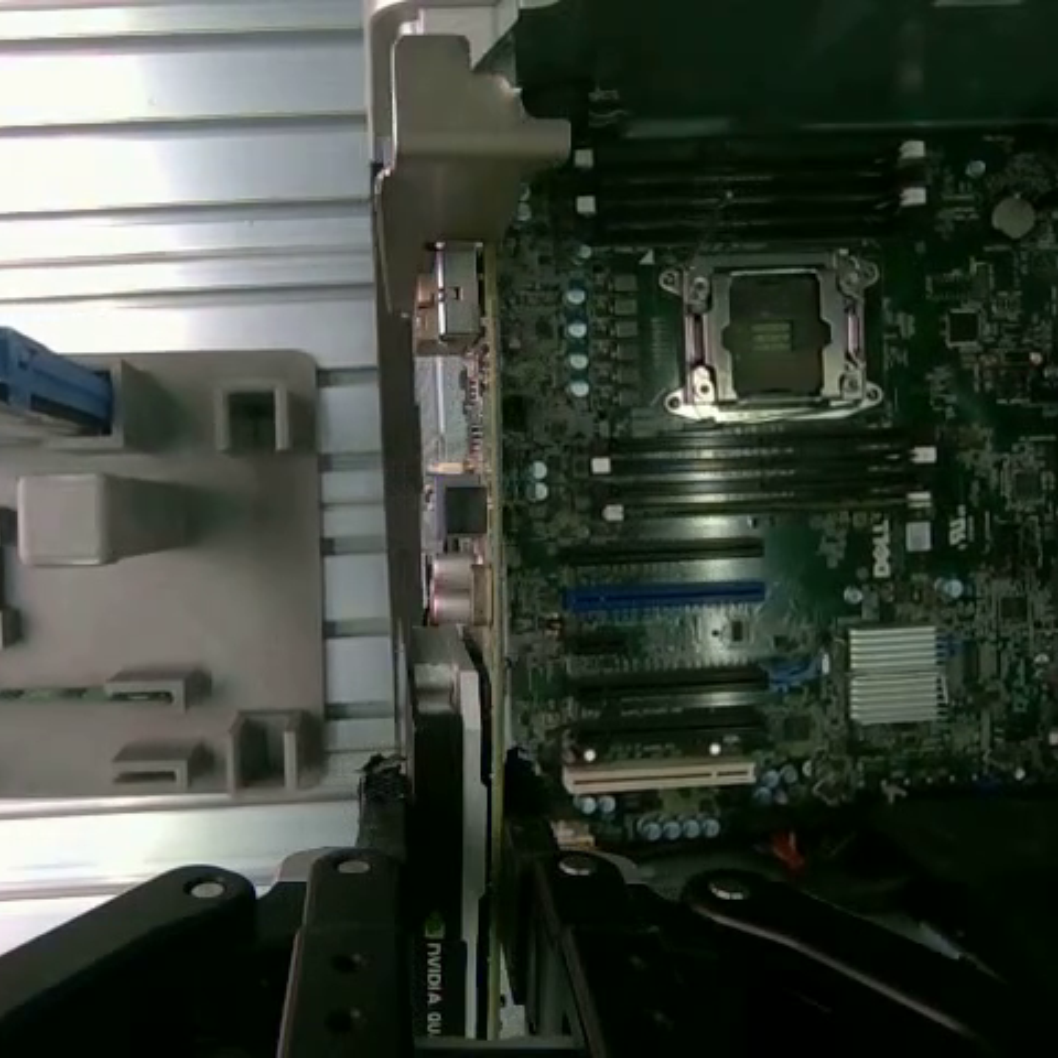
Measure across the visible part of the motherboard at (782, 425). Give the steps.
Real span ~ 30.9 cm
Edges: (782, 150), (782, 825)
Span in pixels = 825 - 150 = 675 px
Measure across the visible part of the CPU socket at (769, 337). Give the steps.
Real span ~ 8.2 cm
Edges: (685, 339), (862, 335)
Span in pixels = sqrt((862 - 685)**2 + (339 - 335)**2) = 177 px
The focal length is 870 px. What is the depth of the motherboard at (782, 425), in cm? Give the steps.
Distance = focal length * real span / span in pixels = 870 * 30.9 / 675 = 39.8 cm
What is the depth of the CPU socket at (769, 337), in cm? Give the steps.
Distance = focal length * real span / span in pixels = 870 * 8.2 / 177 = 40.3 cm
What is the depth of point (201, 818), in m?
0.418
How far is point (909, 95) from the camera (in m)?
0.361
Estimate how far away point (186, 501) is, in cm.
40.7
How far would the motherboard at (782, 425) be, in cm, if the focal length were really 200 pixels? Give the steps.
Distance = focal length * real span / span in pixels = 200 * 30.9 / 675 = 9.2 cm
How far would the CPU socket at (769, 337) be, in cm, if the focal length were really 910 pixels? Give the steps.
Distance = focal length * real span / span in pixels = 910 * 8.2 / 177 = 42.2 cm
